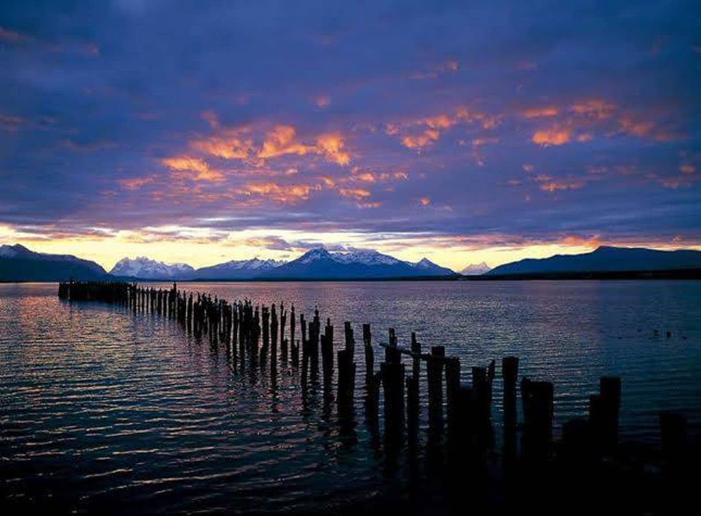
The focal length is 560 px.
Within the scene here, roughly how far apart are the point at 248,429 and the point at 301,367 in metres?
9.32

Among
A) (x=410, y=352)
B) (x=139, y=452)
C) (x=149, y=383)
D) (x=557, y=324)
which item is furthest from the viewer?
(x=557, y=324)

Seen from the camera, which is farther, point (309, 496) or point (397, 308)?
point (397, 308)

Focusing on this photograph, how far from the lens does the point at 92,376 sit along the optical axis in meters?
23.2

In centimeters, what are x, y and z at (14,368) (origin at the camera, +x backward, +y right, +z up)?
(-2519, -1512, -498)

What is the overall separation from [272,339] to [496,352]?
12624 mm

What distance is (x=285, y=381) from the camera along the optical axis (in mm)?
22719

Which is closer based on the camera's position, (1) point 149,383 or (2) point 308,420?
(2) point 308,420

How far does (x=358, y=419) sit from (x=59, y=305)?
7354 cm

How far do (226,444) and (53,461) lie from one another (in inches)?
149

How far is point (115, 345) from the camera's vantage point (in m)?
33.2

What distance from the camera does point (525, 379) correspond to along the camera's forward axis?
11.1 metres

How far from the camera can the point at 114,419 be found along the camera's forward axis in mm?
16141

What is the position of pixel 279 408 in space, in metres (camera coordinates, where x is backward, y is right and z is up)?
(-17.88, -2.25, -4.82)

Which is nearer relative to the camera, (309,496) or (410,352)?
(309,496)

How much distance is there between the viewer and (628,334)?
126 feet

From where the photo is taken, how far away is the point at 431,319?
5562cm

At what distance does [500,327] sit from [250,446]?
35.3 meters

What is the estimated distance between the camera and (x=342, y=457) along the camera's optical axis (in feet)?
42.8

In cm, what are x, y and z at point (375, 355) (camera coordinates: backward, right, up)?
(-3088, 138, -540)

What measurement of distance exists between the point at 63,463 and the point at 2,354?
2110 centimetres

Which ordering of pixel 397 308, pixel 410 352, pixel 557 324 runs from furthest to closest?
pixel 397 308, pixel 557 324, pixel 410 352

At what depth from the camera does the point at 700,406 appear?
1764cm
